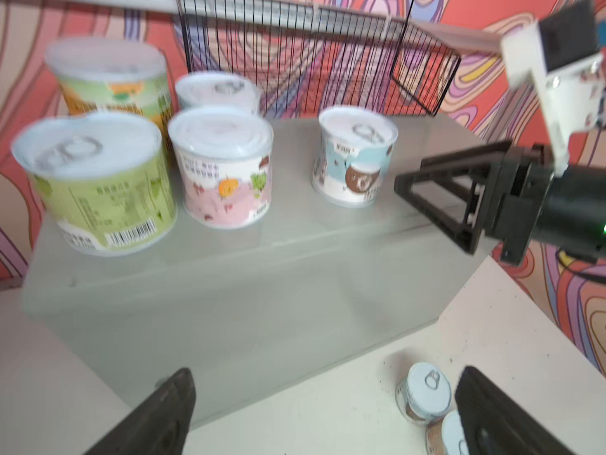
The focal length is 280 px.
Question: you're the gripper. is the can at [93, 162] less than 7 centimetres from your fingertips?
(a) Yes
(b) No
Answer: b

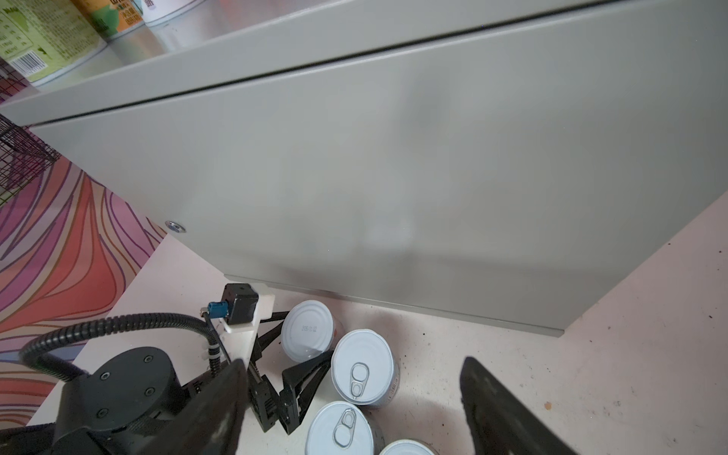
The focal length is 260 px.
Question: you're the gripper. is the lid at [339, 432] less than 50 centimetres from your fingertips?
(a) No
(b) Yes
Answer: b

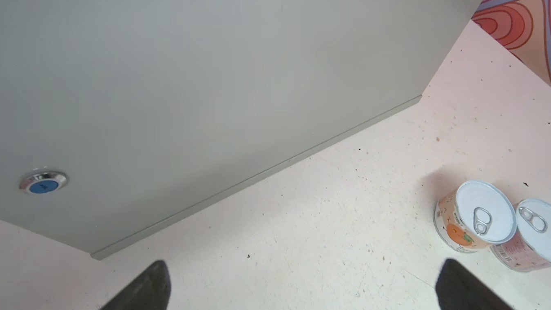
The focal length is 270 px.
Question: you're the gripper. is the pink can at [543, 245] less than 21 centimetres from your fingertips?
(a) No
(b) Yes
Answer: a

